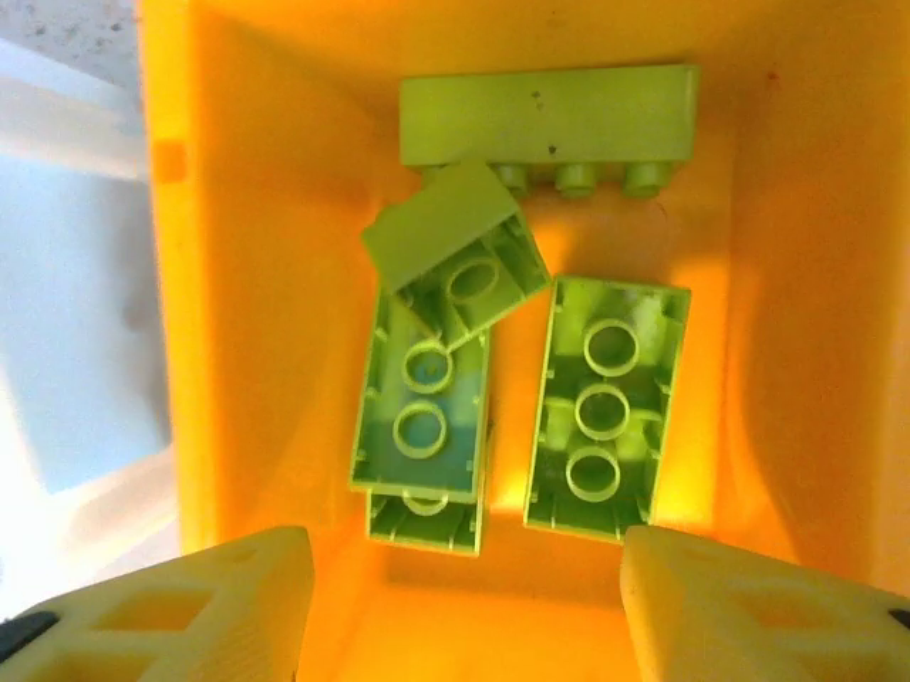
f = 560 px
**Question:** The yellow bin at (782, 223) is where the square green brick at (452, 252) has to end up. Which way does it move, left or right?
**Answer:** right

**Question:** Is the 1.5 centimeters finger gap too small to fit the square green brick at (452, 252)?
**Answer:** Yep

